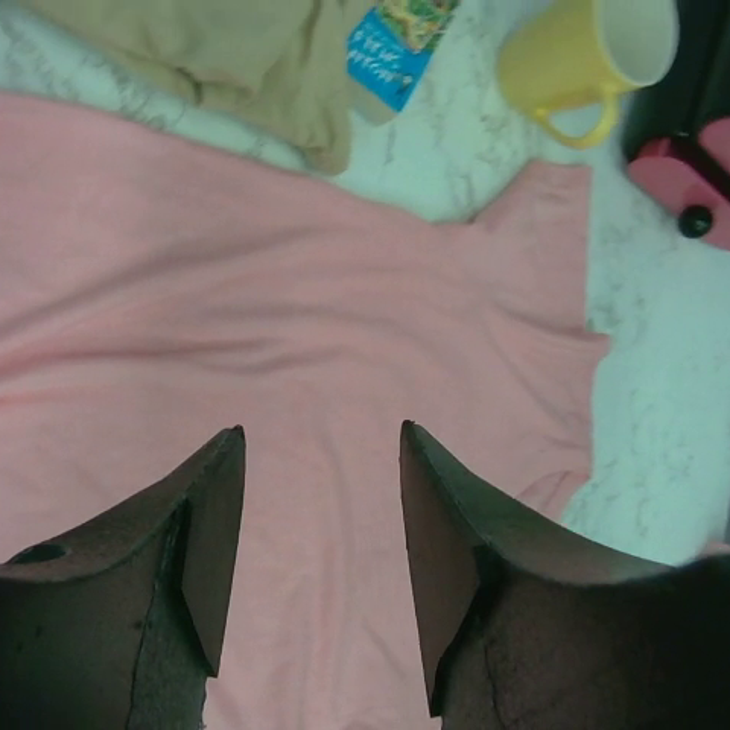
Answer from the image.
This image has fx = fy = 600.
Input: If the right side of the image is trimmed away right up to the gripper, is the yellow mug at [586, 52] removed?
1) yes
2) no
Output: 1)
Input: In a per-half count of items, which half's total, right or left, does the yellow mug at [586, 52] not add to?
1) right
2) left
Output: 2)
